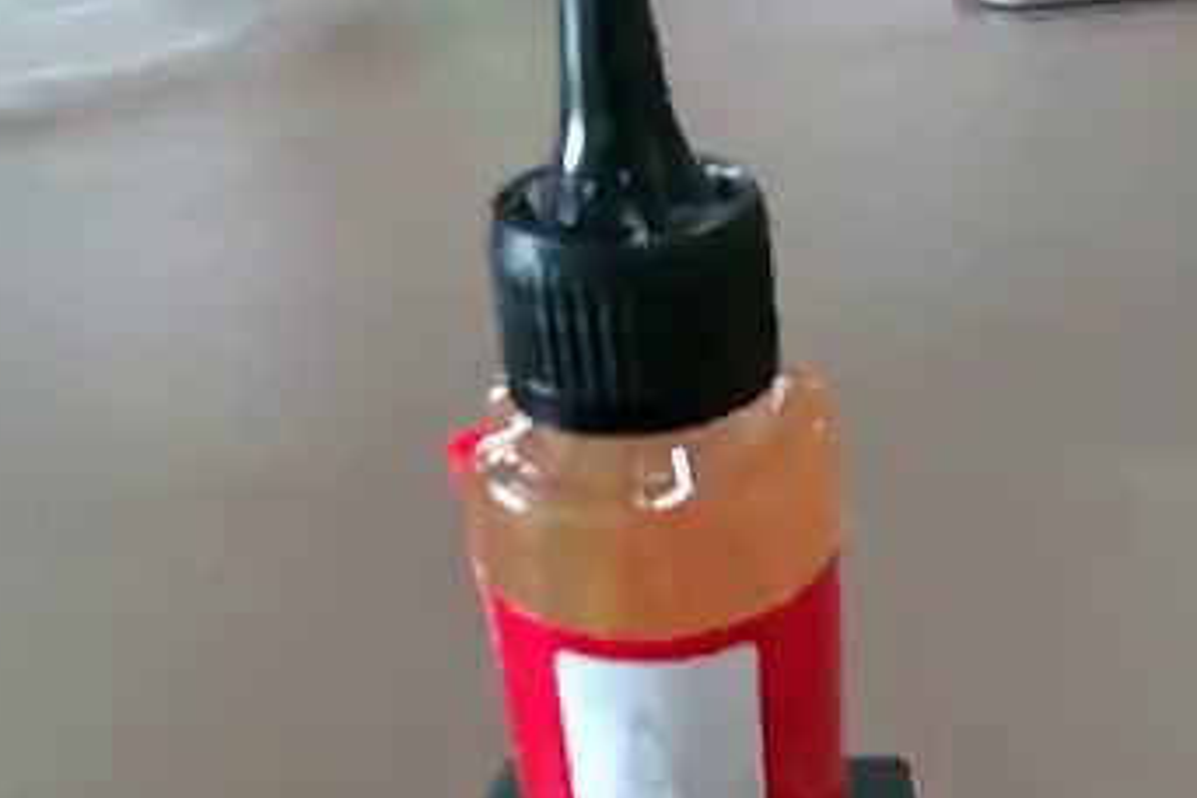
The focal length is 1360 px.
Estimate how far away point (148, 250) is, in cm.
40.7
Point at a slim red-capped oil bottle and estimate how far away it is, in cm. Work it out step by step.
Position in the image: (656, 474)
Edge pixels: (471, 494), (834, 483)
Apparent size = sqrt((834 - 471)**2 + (494 - 483)**2) = 363 px
Real size ~ 2.9 cm
Distance from the camera = focal length * real size / apparent size = 1360 * 2.9 / 363 = 10.9 cm
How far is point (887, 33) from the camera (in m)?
0.530
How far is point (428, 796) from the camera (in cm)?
19.4
